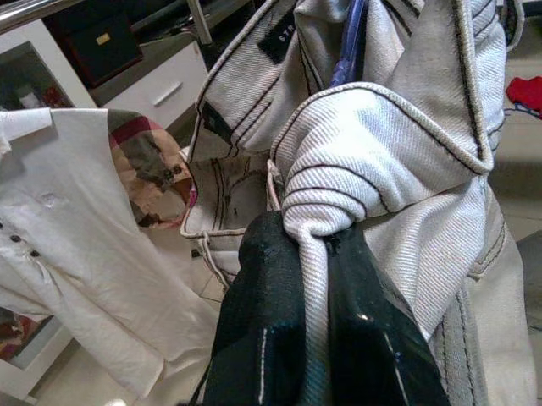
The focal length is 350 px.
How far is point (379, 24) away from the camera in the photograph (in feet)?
0.392

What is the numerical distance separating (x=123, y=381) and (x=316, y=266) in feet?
2.505

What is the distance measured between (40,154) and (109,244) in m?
0.172

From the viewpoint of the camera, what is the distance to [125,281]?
57.7 centimetres

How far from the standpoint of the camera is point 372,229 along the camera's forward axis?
0.095 metres

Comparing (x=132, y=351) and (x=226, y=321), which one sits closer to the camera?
(x=226, y=321)

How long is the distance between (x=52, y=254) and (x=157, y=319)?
242mm

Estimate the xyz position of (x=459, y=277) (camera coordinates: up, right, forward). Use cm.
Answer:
(-2.0, 5.3, 9.6)

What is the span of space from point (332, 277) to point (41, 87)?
115.7 centimetres

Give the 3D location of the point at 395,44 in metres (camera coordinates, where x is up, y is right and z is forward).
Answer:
(0.055, 0.042, 0.115)

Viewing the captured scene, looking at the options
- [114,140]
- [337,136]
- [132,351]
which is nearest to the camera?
[337,136]

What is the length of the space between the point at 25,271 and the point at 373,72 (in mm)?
551

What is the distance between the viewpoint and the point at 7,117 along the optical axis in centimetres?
36.4

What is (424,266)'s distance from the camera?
9.5 cm

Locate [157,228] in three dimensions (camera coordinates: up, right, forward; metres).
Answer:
(-0.037, -0.184, 0.539)

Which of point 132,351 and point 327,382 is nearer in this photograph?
point 327,382

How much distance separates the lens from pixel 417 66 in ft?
0.329

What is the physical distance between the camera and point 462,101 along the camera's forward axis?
9.4 cm

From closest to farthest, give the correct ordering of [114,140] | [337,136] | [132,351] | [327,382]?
[327,382] → [337,136] → [114,140] → [132,351]

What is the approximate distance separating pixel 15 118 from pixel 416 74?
0.423m

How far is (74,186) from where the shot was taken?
1.467ft

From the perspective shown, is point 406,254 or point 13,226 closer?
point 406,254

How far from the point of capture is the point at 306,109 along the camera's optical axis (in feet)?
0.324
